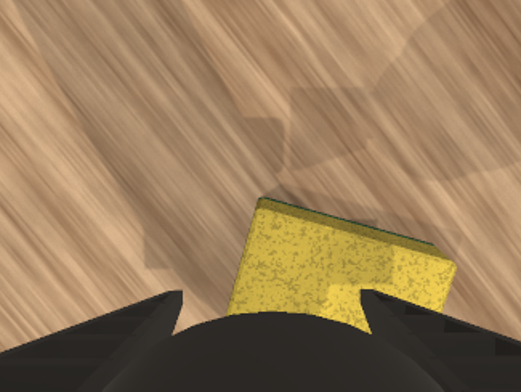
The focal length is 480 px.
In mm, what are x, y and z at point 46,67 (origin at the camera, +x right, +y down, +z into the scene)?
(-127, -77, 284)

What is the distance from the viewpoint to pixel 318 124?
11.22 inches

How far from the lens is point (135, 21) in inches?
10.95

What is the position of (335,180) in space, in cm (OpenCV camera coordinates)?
(4.5, -1.0, 29.1)

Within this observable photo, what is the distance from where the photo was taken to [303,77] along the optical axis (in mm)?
281

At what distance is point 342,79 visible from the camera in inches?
11.02

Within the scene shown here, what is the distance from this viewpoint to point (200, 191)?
0.967ft

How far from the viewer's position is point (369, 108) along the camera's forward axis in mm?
282

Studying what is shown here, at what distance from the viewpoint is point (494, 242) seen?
0.294m

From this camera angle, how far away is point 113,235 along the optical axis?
30.1 centimetres

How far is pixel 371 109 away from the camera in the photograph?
28.2 cm
